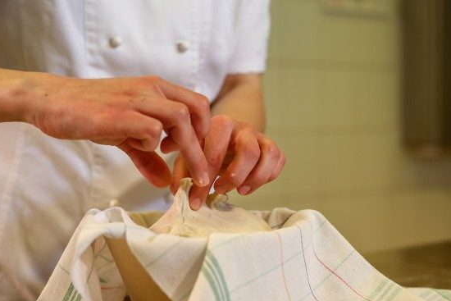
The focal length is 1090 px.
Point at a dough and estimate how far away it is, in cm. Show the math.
Location: (206, 216)
Opposite edges: (161, 216), (270, 226)
Apparent span = sqrt((270 - 161)^2 + (226 - 216)^2) = 109 px
Actual span ≈ 9.4 cm
Depth = focal length * actual span / apparent span = 1090 * 9.4 / 109 = 94.0 cm
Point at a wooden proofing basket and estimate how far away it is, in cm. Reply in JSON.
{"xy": [143, 283], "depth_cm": 89.8}
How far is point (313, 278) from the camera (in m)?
0.94
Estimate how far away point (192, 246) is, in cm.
85.4
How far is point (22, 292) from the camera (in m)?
1.18
